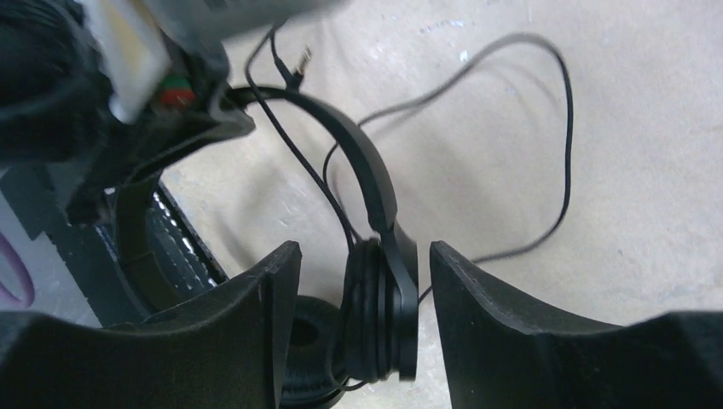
Checking the ear cup near 309,392 against the black headphones near 360,336, the one nearer my gripper is the black headphones.
